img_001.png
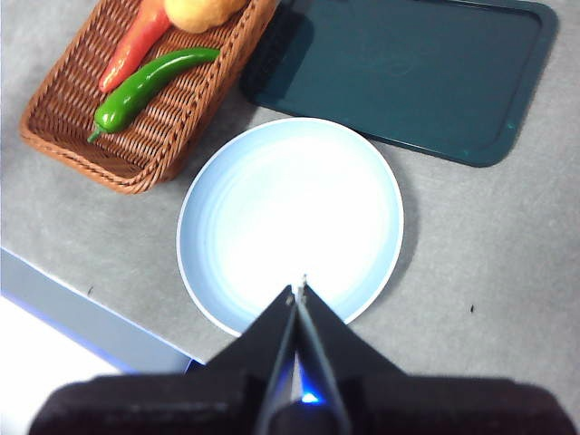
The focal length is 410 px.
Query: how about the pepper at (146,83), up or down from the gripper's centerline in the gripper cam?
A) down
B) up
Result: B)
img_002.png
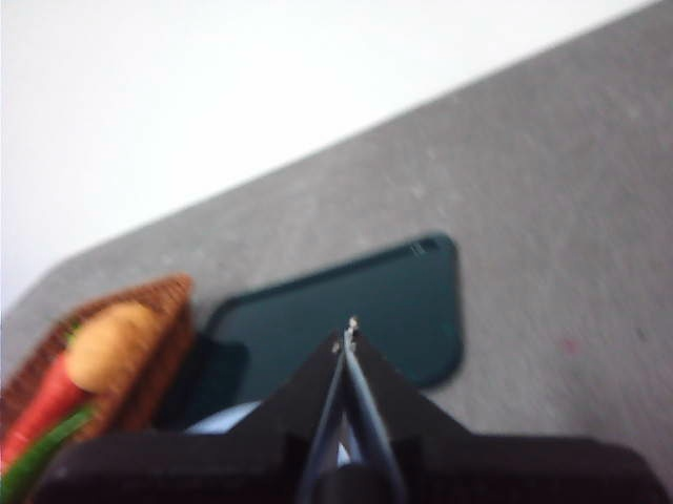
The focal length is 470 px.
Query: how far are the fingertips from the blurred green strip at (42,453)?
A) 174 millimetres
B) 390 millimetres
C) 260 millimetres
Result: B)
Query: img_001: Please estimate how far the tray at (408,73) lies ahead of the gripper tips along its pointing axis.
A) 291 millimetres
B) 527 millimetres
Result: A)
